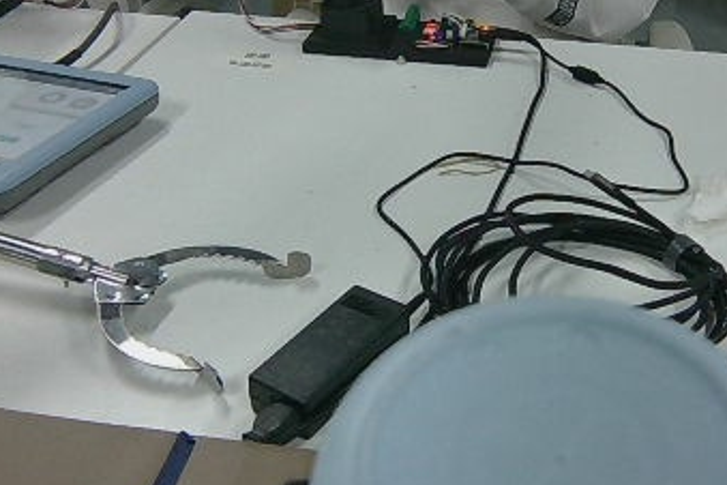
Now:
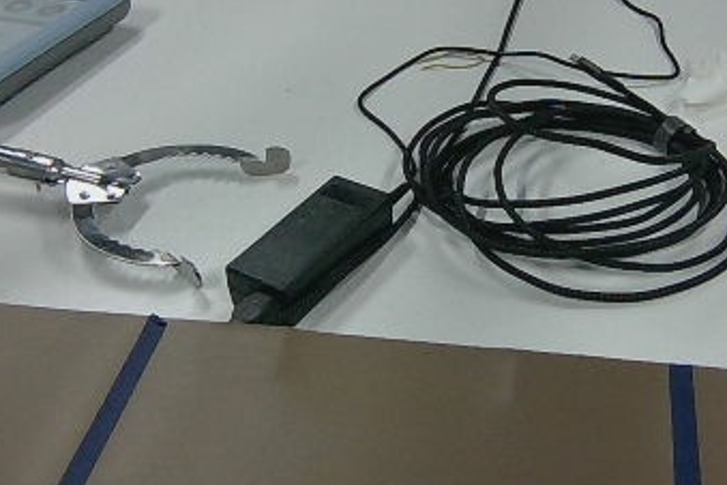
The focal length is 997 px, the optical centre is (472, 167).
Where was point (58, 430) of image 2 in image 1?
out of view
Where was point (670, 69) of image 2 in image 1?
[679, 184]
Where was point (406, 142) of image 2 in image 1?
[424, 251]
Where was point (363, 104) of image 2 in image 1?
[382, 208]
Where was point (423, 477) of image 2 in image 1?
out of view
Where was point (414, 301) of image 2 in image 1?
hidden
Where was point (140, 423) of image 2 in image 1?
out of view
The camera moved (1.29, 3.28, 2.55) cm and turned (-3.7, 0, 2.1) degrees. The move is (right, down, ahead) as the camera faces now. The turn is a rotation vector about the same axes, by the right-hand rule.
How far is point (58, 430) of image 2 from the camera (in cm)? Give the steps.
In image 1: out of view, so can't triangulate
Depth by eye ≈ 41.0 cm
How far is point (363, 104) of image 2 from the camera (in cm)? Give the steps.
In image 1: (382, 208)
Lens distortion: small
Without the rotation = (382, 208) rotated by (3.7, 0, -2.1) degrees = (382, 147)
Shift in y = 147 − 104 = 43 px
Pixels from centre = 147 − 167 = -20 px
Depth = (focal length × move down − pixels from centre × move ahead) ÷ shift = (997 × 3.28 − (-20) × 2.55) ÷ 43 = (3270.16 − (-51)) ÷ 43 = 3321.16 ÷ 43 = 77.2 cm
